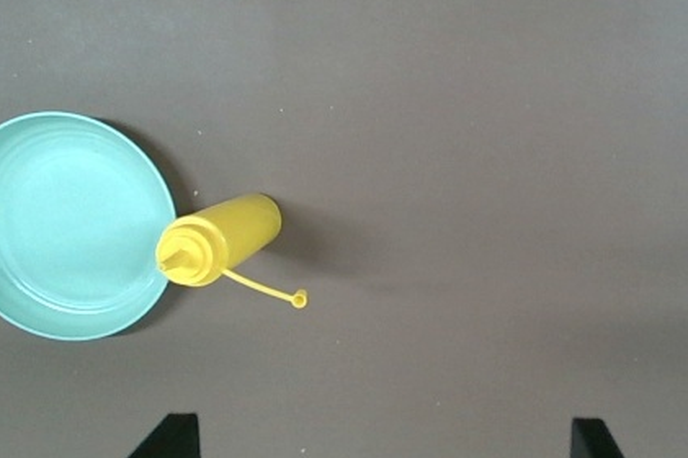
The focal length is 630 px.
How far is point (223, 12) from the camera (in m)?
0.527
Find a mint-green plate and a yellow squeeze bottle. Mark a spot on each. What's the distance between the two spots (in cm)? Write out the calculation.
Mint-green plate: pixel (59, 205), depth ≈ 54.9 cm
Yellow squeeze bottle: pixel (208, 242), depth ≈ 39.7 cm
Difference across the image ≈ 18.6 cm
Depth difference = 54.9 - 39.7 = 15.2 cm
Total distance = √(difference across the image² + depth difference²) = √(18.6² + 15.2²) = 24.0 cm
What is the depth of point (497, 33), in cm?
52.1
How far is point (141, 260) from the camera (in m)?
0.552
